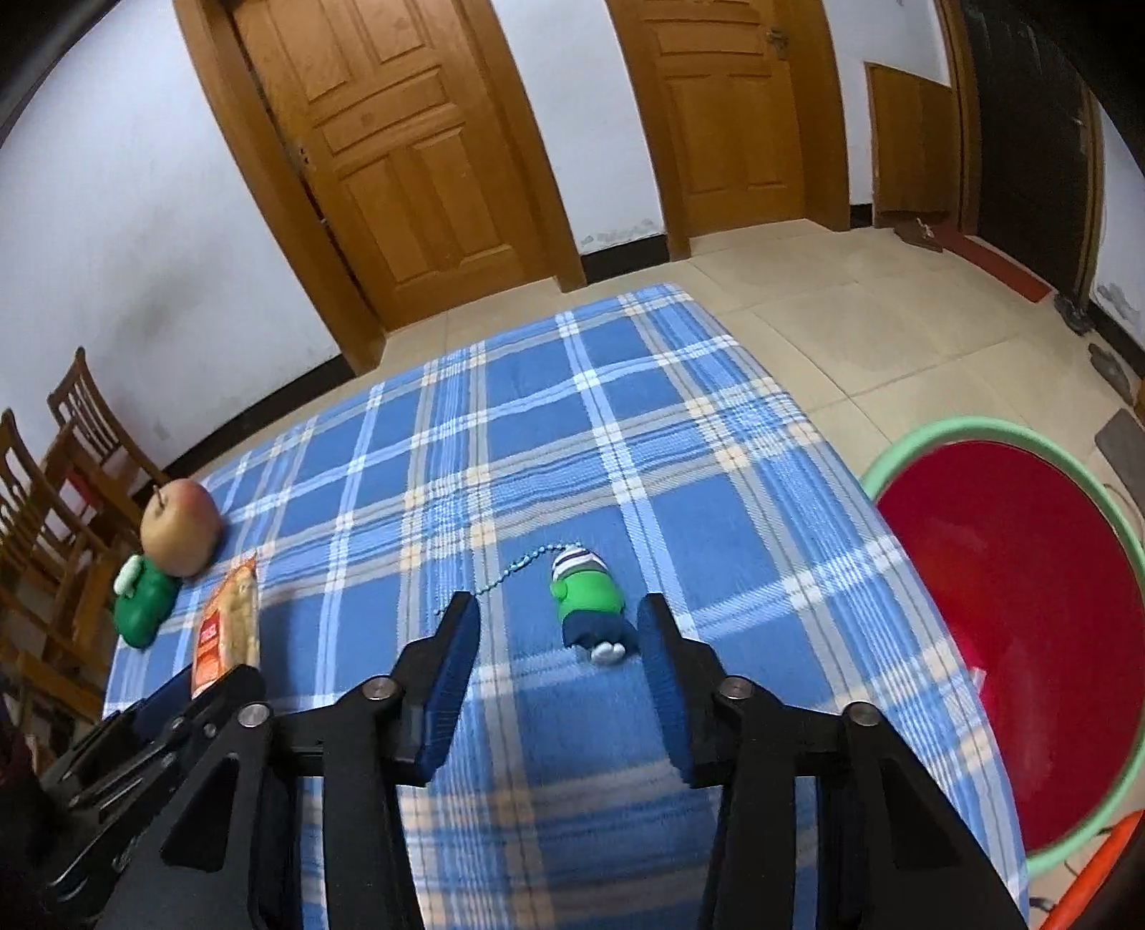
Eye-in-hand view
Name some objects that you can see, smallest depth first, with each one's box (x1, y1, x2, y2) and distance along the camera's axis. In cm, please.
- green plush toy: [550, 546, 638, 665]; 13.9 cm
- snack packet: [191, 556, 259, 698]; 14.3 cm

